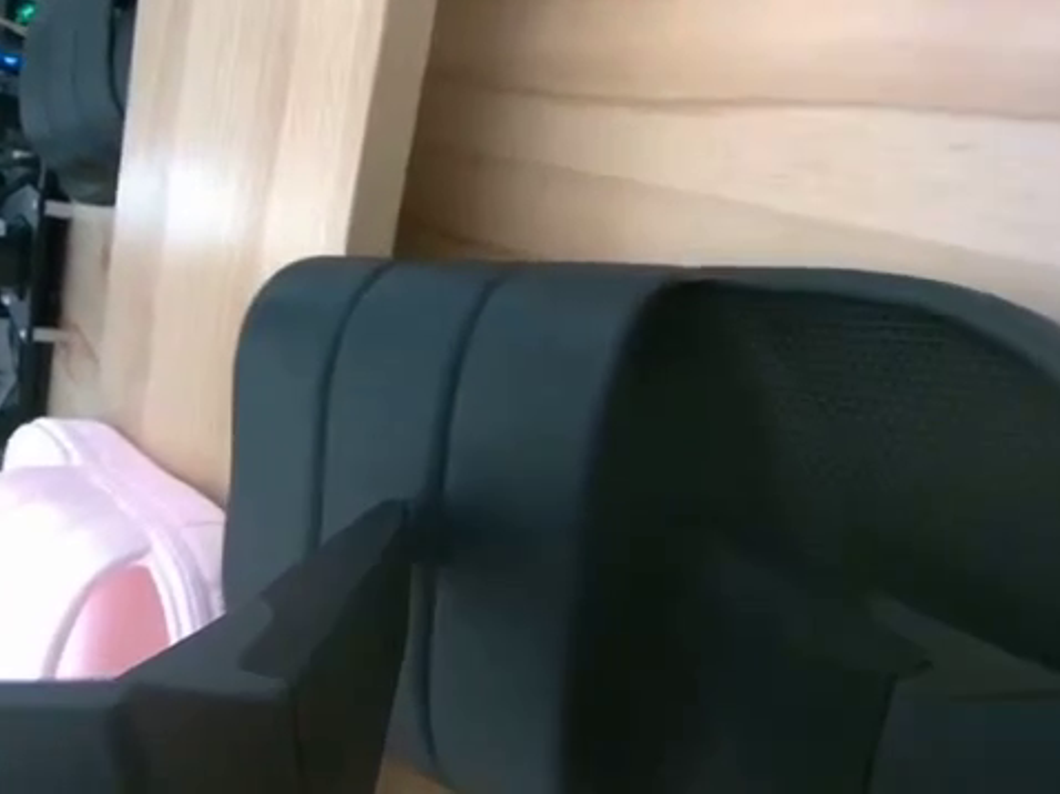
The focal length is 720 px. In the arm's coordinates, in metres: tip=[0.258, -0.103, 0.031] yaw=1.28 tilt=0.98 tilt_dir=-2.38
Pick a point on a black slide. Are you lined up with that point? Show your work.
Black slide: pixel (854, 426)
Where the gripper would land if it went straight down: (554, 522)
Offset right in the image ≈ 0.035 m
Offset up in the image ≈ 0.013 m
Image right, in the arm's axes = (cos(yaw), sin(yaw)) = (cos(1.28), sin(1.28)) = (0.287, 0.958)
Image up, in the arm's axes = (-sin(yaw), cos(yaw)) = (-0.958, 0.287)
Move = offset right · image right + offset up · image up = 0.035 · (0.287, 0.958) + 0.013 · (-0.958, 0.287) = (-0.002, 0.037) m
New position = tip + move = (0.258, -0.103) + (-0.002, 0.037) = (0.256, -0.066) m
Distance to move = √((-0.002)² + 0.037²) = 0.037 m
Lined up (within 0.02 m)? 0.037 ≥ 0.02, so no
